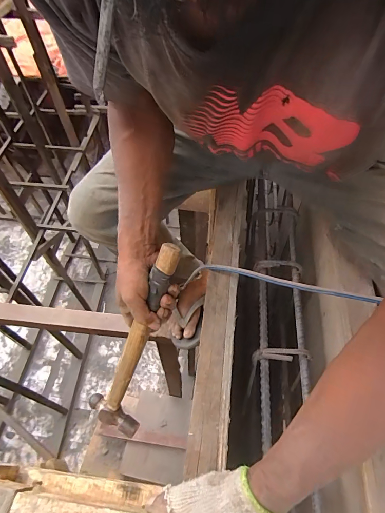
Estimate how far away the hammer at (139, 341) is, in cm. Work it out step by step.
Edge pixels: (163, 243), (118, 431)
Physical span parallel to the image plane ≈ 28.9 cm
Apparent span = sqrt((163 - 118)^2 + (431 - 243)^2) = 193 px
Focal length ≈ 310 px
Distance = focal length * physical span / apparent span = 310 * 28.9 / 193 = 46.4 cm
